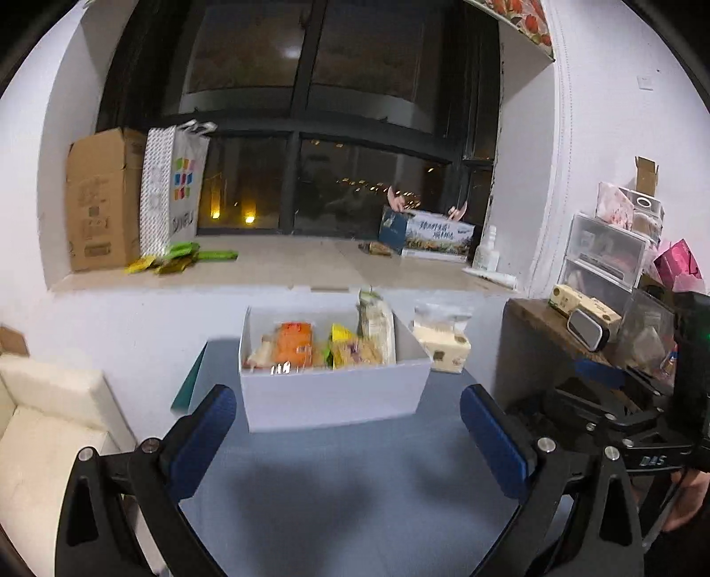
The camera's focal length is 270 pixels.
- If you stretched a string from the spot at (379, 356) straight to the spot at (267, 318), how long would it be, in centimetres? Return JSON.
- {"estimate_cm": 22.7}
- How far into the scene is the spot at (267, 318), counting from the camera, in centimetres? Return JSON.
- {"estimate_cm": 51.7}
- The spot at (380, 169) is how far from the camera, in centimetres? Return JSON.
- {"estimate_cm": 103.9}
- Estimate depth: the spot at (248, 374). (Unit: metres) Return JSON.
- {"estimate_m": 0.326}
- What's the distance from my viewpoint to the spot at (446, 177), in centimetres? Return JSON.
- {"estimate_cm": 111.0}
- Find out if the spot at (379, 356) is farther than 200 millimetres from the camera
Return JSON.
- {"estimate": true}
